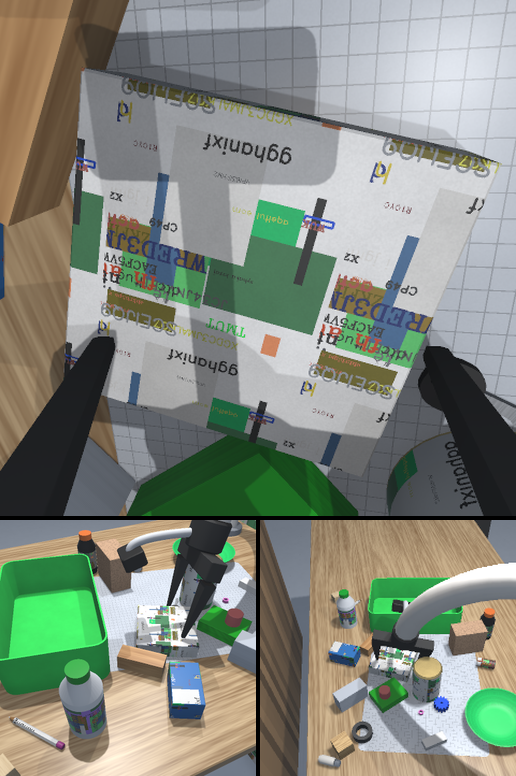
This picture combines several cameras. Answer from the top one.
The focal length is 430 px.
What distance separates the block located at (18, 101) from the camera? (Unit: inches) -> 4.9
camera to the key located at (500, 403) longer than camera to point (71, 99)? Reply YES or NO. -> YES
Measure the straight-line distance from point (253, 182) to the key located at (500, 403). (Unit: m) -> 0.127
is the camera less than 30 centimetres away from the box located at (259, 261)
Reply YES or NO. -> YES
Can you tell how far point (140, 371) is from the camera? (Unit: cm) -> 15.2
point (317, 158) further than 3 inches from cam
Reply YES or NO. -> YES
